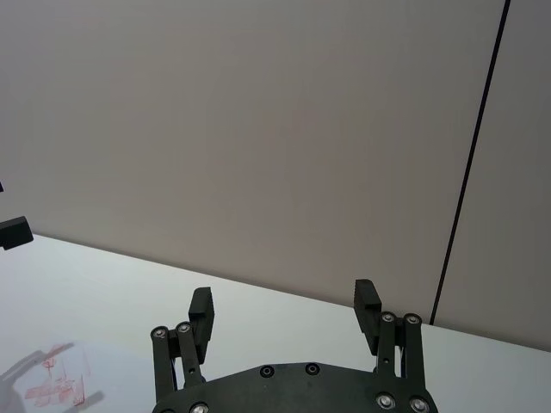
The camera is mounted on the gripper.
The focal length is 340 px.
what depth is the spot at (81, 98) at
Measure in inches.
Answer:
Somewhere near 19.8 inches.
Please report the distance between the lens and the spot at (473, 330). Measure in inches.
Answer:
It's 17.5 inches away.
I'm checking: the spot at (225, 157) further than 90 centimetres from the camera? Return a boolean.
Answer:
false
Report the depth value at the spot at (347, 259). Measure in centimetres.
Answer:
Roughly 46.5 centimetres from the viewpoint.
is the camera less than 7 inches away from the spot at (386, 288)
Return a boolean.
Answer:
false
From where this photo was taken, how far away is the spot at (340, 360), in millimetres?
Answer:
About 382 millimetres from the camera.
